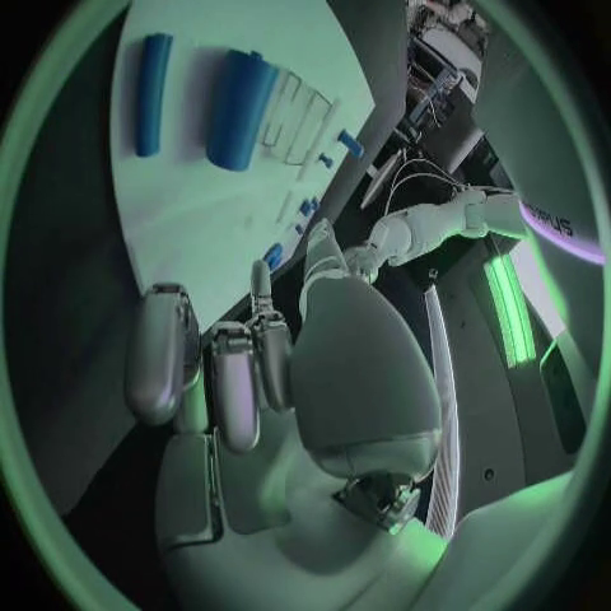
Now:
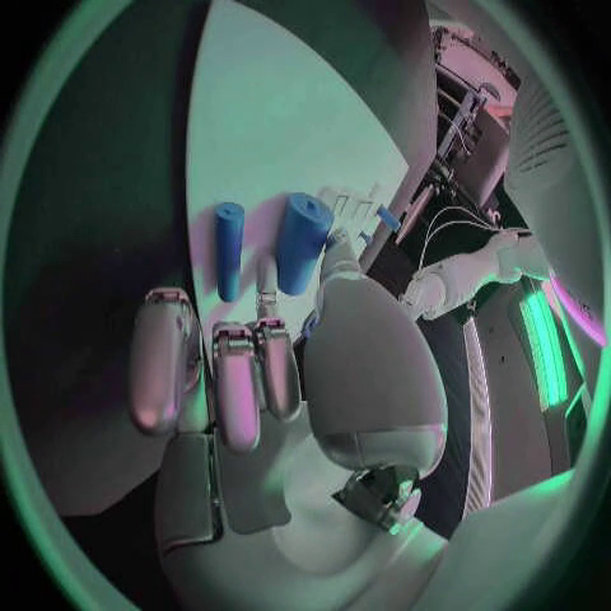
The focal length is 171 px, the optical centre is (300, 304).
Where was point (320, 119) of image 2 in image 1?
out of view
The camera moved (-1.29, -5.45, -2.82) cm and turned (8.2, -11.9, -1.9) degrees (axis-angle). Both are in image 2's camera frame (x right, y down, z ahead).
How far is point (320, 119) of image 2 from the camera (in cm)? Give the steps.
In image 1: out of view, so can't triangulate
Estimated depth ≈ 8.3 cm
